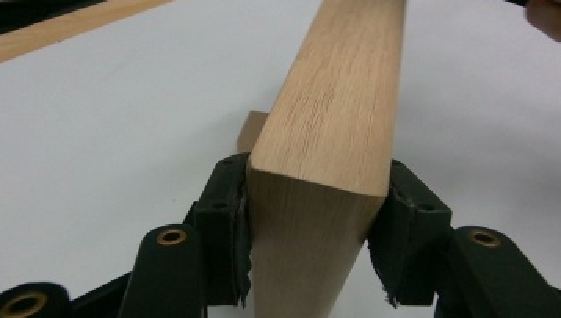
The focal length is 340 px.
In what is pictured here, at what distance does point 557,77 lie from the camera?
0.31 meters

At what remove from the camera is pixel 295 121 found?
85 mm

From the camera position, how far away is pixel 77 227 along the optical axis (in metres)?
0.19

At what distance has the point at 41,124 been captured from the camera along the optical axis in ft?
0.81

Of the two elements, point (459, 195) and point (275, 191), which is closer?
point (275, 191)

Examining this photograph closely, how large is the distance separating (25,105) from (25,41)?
146mm

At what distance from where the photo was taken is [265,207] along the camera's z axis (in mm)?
82

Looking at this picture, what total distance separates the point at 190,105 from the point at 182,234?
20.7cm

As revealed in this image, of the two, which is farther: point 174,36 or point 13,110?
point 174,36

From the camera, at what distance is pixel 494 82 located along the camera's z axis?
300 millimetres

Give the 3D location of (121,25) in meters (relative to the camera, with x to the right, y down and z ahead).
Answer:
(-0.160, -0.134, 0.343)

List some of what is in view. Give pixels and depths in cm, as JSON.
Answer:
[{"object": "wooden block", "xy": [336, 101], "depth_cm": 9.1}]

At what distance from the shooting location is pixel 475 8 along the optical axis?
39.3 centimetres

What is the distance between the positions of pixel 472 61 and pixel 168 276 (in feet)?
1.13

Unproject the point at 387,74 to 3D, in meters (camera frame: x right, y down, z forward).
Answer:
(0.031, -0.025, 0.100)

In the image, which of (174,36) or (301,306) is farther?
(174,36)

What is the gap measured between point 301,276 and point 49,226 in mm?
170

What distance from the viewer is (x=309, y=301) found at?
0.346ft
